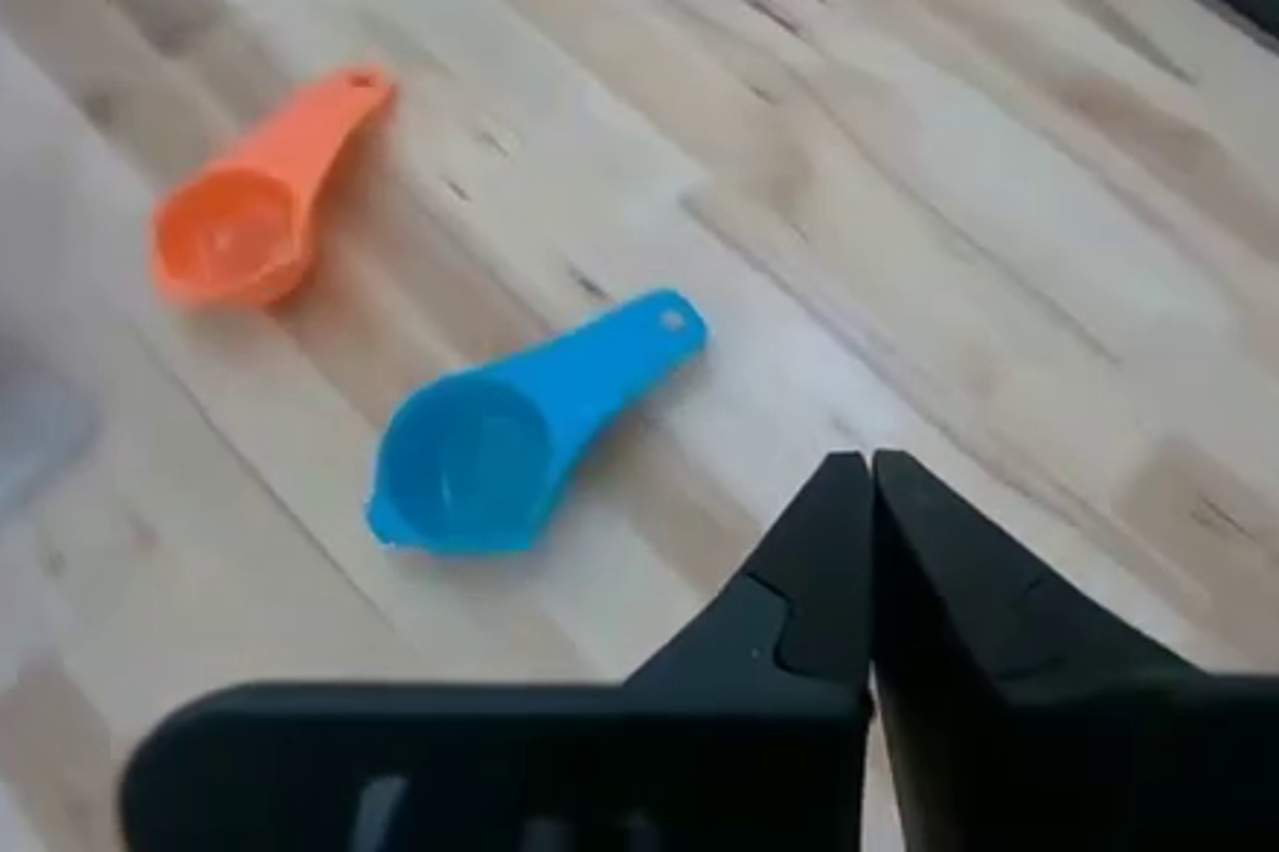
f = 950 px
(1) How long is the orange cup at (x=263, y=205) in reality?
Options: 12.2 cm | 6.2 cm
Solution: 12.2 cm
(2) Calculate the distance from the light blue cup at (x=515, y=431) to the orange cup at (x=263, y=205).
Options: 16.0 cm | 7.4 cm | 34.8 cm
Solution: 16.0 cm
(3) Compute the depth of the light blue cup at (x=515, y=431) in camera coordinates.
Options: 33.9 cm | 9.5 cm | 5.0 cm | 18.0 cm
Solution: 33.9 cm
